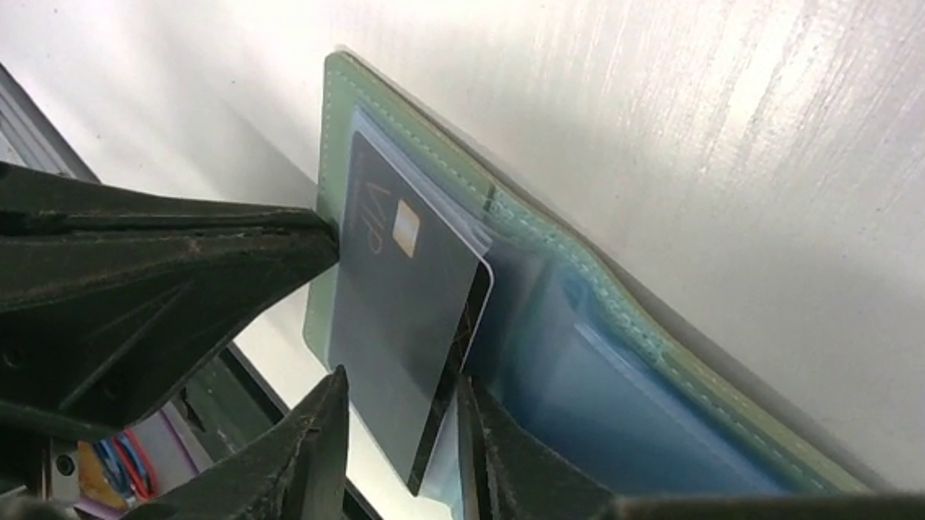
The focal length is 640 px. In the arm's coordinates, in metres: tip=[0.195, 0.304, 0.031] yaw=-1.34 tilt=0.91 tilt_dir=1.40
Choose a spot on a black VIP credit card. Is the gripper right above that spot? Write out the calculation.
Black VIP credit card: at (415, 286)
Going straight down, the gripper lands at: (434, 372)
Offset right in the picture: about -0.008 m
Offset up in the picture: about 0.020 m
Picture right, in the arm's axes = (cos(yaw), sin(yaw)) = (cos(-1.34), sin(-1.34)) = (0.229, -0.973)
Picture up, in the arm's axes = (-sin(yaw), cos(yaw)) = (0.973, 0.229)
Move = offset right * picture right + offset up * picture up = -0.008 * (0.229, -0.973) + 0.020 * (0.973, 0.229) = (0.018, 0.012) m
New position = tip + move = (0.195, 0.304) + (0.018, 0.012) = (0.213, 0.316) m
Distance to move = sqrt(0.018^2 + 0.012^2) = 0.022 m
Lined up (within 0.02 m)? 0.022 >= 0.02, so no
